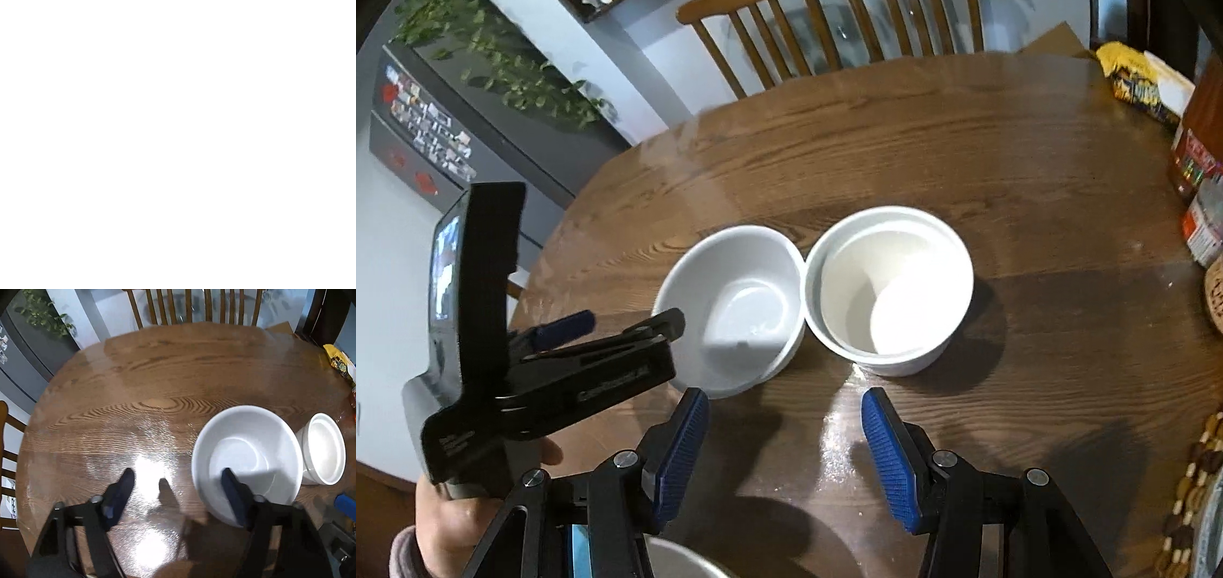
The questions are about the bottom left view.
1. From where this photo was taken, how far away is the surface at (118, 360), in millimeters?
Its depth is about 259 millimeters.
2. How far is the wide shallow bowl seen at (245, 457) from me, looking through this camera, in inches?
The depth is 6.2 inches.
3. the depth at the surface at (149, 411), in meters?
Approximately 0.200 meters.
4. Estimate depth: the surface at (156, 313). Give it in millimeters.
The camera is 690 millimeters from the surface at (156, 313).
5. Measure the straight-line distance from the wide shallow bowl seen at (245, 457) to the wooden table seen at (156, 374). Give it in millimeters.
Roughly 189 millimeters in a straight line.
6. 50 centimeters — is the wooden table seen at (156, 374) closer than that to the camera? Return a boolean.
True
